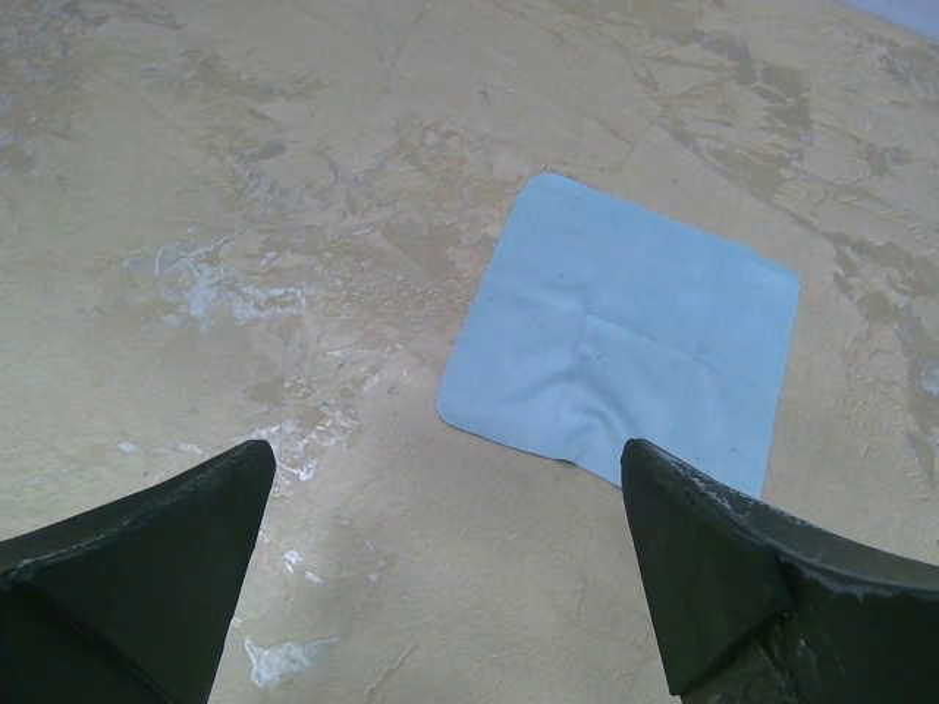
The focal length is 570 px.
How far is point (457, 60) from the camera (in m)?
0.302
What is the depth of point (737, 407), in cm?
24.2
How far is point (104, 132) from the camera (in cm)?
26.2
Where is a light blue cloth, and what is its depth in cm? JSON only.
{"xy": [621, 323], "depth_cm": 25.1}
